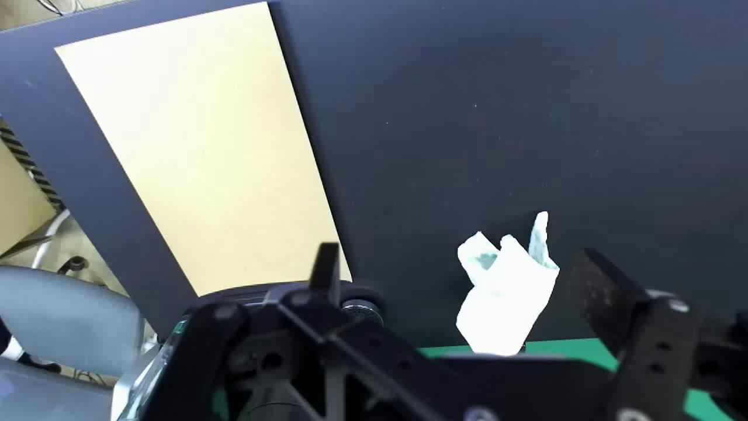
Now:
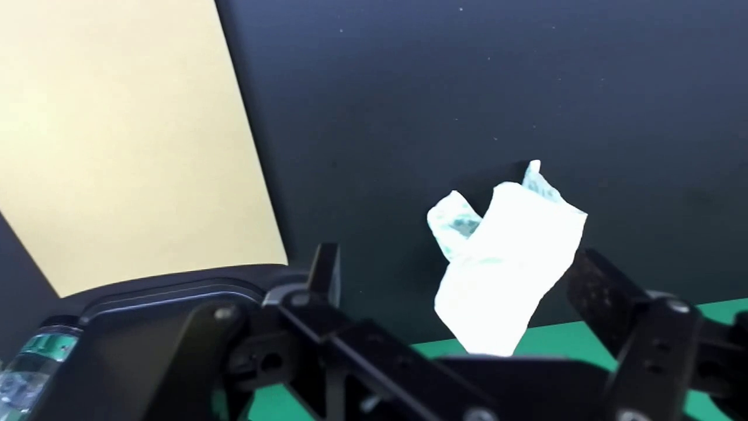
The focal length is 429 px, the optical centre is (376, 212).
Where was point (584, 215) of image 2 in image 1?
[555, 270]
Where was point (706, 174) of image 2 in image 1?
[705, 222]
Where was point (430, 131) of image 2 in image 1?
[457, 189]
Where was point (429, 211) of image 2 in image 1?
[459, 247]
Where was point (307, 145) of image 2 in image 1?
[365, 198]
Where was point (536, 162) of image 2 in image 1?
[544, 214]
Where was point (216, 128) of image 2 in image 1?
[302, 188]
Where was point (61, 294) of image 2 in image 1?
[198, 294]
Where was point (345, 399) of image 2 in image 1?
on the gripper
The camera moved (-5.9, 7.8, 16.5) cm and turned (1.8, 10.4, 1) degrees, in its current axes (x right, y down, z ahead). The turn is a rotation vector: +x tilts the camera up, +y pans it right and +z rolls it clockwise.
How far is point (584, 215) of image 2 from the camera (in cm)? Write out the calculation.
Match in image 1: (555, 270)
Lens distortion: small
With the camera's turn undone = (555, 270) rotated by (-1.8, -10.4, -1) degrees = (471, 278)
Disparity in x = 471 - 584 = -113 px
Pixels from centre = 471 - 376 = 95 px
Depth = (focal length × move right - pixels from centre × move ahead) / disparity = (429 × (-5.9) - 95 × 16.5) / (-113) = (-2531.1 - 1567.5) / (-113) = -4098.6 / (-113) = 36.3 cm
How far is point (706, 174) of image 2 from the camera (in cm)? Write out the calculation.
Match in image 1: (705, 222)
Lens distortion: small
With the camera's turn undone = (705, 222) rotated by (-1.8, -10.4, -1) degrees = (596, 229)
Disparity in x = 596 - 706 = -110 px
Pixels from centre = 596 - 376 = 220 px
Depth = (focal length × move right - pixels from centre × move ahead) / disparity = (429 × (-5.9) - 220 × 16.5) / (-110) = (-2531.1 - 3630) / (-110) = -6161.1 / (-110) = 56.0 cm
